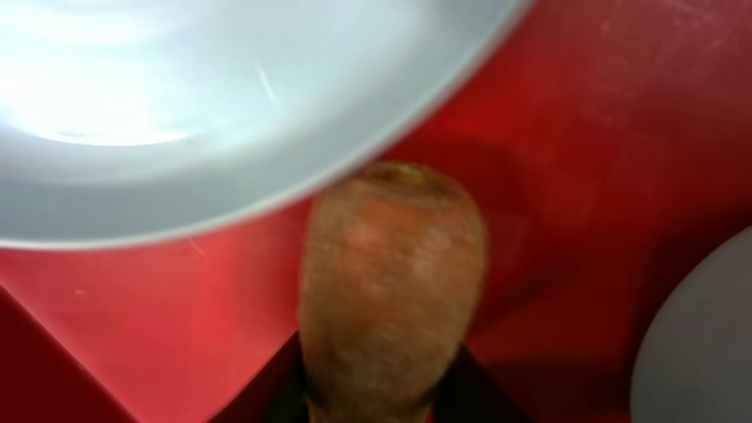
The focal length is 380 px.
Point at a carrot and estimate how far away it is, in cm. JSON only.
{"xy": [395, 246], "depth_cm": 6.5}
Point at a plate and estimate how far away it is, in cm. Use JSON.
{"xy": [192, 107], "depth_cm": 7.4}
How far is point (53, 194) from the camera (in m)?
0.075
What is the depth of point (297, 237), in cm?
9.0
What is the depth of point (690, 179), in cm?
8.7
